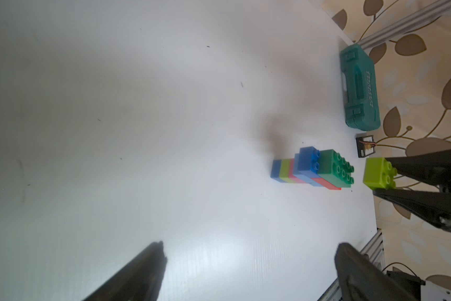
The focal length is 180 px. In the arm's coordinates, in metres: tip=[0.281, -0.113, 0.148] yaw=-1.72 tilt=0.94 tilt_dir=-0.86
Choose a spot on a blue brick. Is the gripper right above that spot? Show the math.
Blue brick: pixel (308, 154)
Where the gripper would land: (168, 219)
Gap right in the image: about 0.149 m
Gap up in the image: about 0.074 m
Image right, in the arm's axes = (cos(yaw), sin(yaw)) = (cos(-1.72), sin(-1.72)) = (-0.149, -0.989)
Image up, in the arm's axes = (-sin(yaw), cos(yaw)) = (0.989, -0.149)
Move = gap right * image right + gap up * image up = 0.149 * (-0.149, -0.989) + 0.074 * (0.989, -0.149) = (0.051, -0.158) m
New position = tip + move = (0.281, -0.113) + (0.051, -0.158) = (0.332, -0.271) m
Length of the move = sqrt(0.051^2 + (-0.158)^2) = 0.166 m
Lined up (within 0.02 m)? 0.166 >= 0.02, so no
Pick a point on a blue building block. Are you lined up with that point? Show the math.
Blue building block: pixel (276, 164)
Where the gripper would land: (168, 219)
Gap right in the image: about 0.170 m
Gap up in the image: about 0.070 m
Image right, in the arm's axes = (cos(yaw), sin(yaw)) = (cos(-1.72), sin(-1.72)) = (-0.149, -0.989)
Image up, in the arm's axes = (-sin(yaw), cos(yaw)) = (0.989, -0.149)
Move = gap right * image right + gap up * image up = 0.170 * (-0.149, -0.989) + 0.070 * (0.989, -0.149) = (0.044, -0.179) m
New position = tip + move = (0.281, -0.113) + (0.044, -0.179) = (0.325, -0.292) m
Length of the move = sqrt(0.044^2 + (-0.179)^2) = 0.184 m
Lined up (within 0.02 m)? 0.184 >= 0.02, so no
